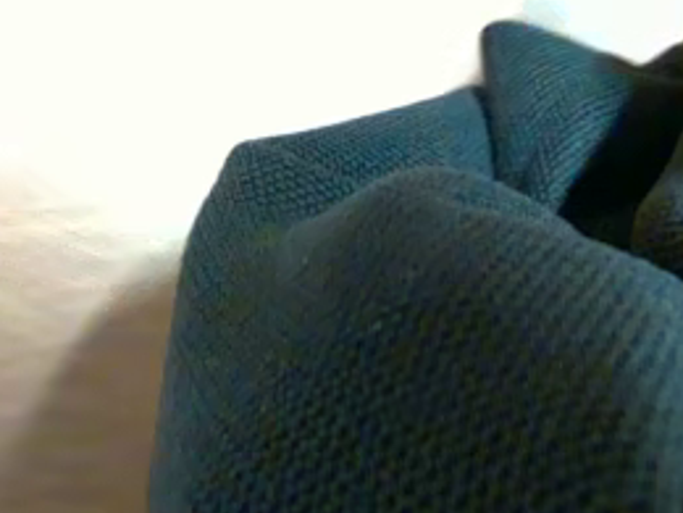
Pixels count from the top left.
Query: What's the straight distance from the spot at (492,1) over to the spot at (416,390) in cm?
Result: around 11.7 cm
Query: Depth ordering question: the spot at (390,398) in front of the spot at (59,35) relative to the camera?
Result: yes
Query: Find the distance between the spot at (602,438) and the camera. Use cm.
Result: around 5.3 cm
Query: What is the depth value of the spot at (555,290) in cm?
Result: around 5.9 cm
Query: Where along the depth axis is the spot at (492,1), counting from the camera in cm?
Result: around 16.0 cm
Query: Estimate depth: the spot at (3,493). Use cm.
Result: around 13.7 cm
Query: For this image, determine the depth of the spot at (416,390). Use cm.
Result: around 6.0 cm
